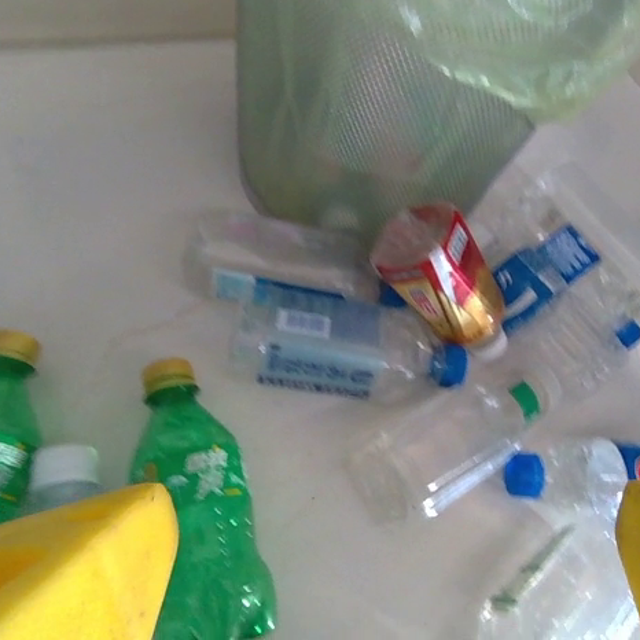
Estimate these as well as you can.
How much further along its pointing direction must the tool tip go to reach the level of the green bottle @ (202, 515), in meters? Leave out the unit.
0.129
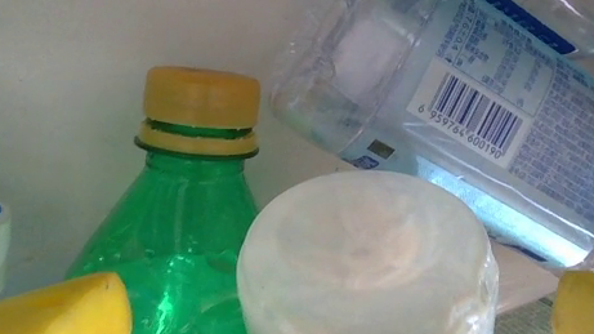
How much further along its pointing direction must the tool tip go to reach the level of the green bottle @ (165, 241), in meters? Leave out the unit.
0.026
